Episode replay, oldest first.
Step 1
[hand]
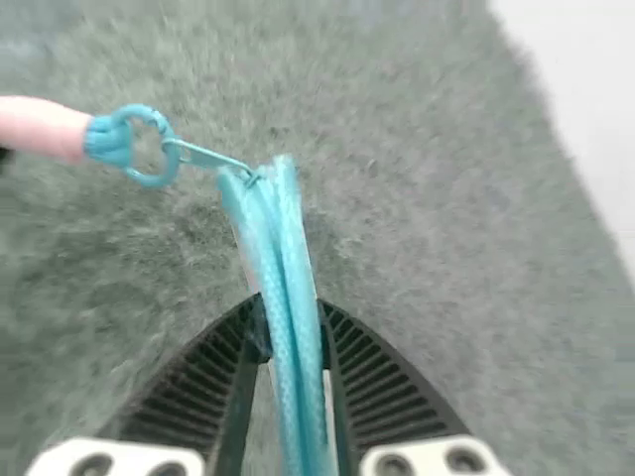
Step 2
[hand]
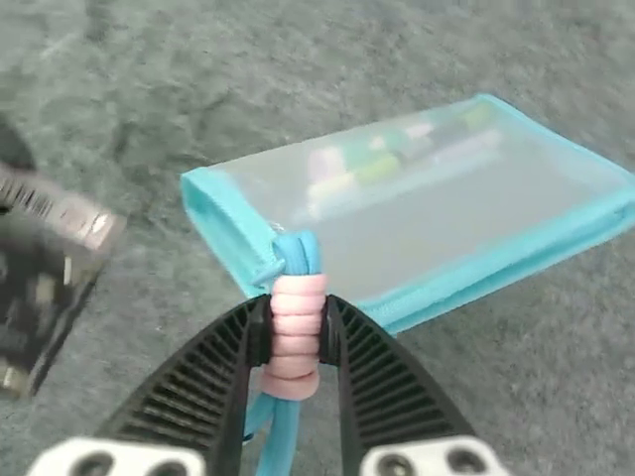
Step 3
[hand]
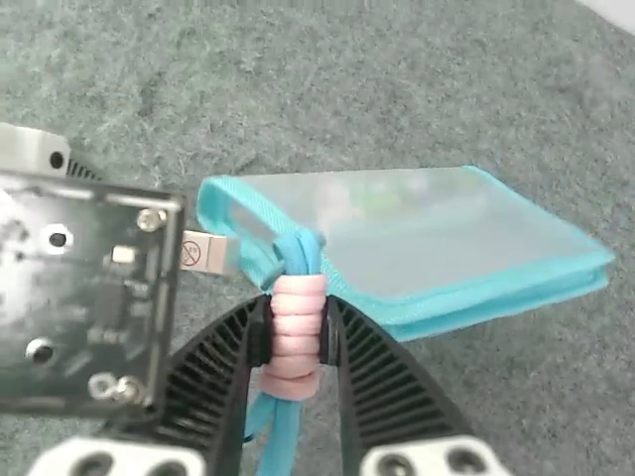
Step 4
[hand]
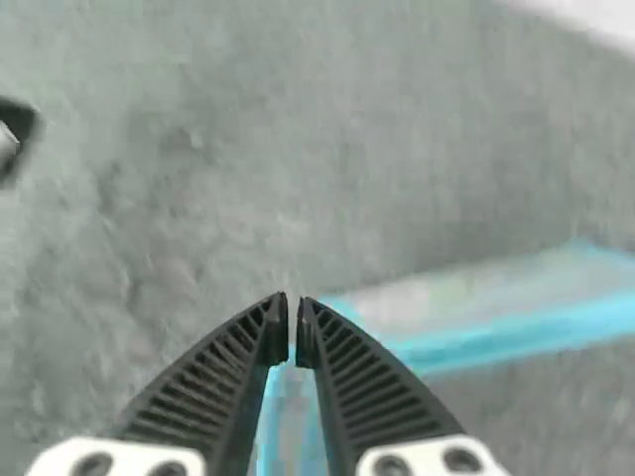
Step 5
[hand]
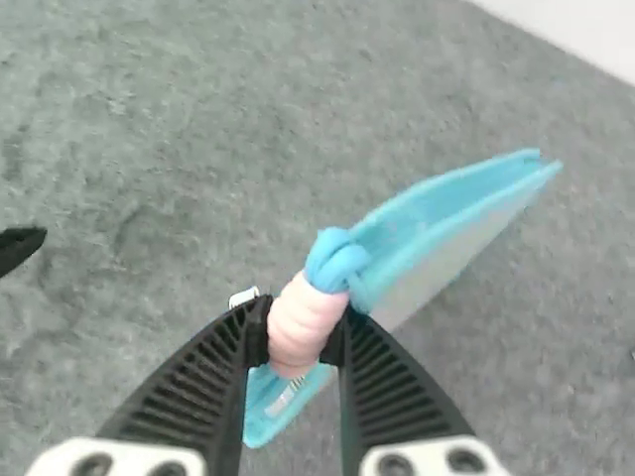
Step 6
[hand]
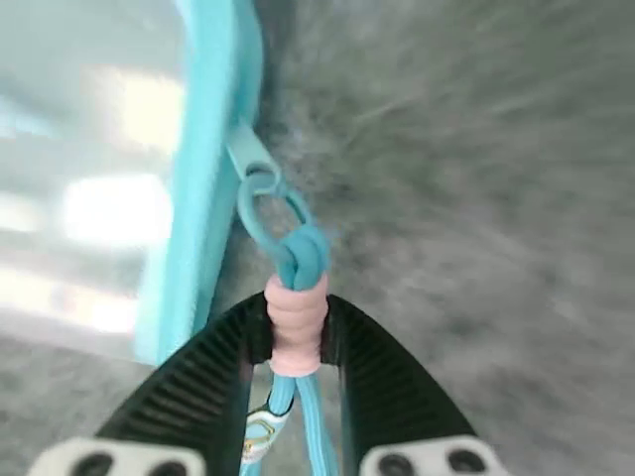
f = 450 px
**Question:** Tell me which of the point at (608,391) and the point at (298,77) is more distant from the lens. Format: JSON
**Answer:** {"result": "point at (608,391)"}

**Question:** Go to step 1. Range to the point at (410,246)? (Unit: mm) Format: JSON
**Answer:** {"result_mm": 311}

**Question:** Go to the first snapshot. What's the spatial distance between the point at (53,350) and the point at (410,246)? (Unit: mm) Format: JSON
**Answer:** {"result_mm": 216}

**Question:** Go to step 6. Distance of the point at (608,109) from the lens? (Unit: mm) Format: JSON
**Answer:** {"result_mm": 127}

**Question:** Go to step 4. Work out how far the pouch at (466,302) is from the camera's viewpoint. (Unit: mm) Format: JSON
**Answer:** {"result_mm": 350}

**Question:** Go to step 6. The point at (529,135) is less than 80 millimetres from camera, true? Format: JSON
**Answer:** {"result": false}

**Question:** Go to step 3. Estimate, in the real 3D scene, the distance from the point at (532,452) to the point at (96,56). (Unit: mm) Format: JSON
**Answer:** {"result_mm": 409}

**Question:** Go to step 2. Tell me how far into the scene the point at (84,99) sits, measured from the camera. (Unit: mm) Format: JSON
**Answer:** {"result_mm": 260}

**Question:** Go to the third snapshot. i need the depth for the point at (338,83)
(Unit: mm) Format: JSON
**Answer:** {"result_mm": 347}

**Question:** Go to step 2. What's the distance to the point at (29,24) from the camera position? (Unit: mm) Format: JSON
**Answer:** {"result_mm": 258}

